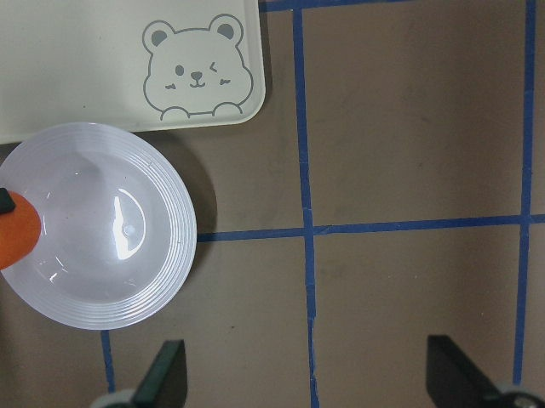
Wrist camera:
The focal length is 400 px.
tcp to the orange along the approach axis, how far
approx. 0.199 m
Compared with the jaws, is the orange on the left or the right?
left
How far is the plate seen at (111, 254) from where the picture was taken?
approx. 0.447 m
Do we move right or left to line up with the plate?
left
Looking at the wrist camera feed, what's the up/down separation between the orange and the gripper's pointing line?
up by 0.011 m
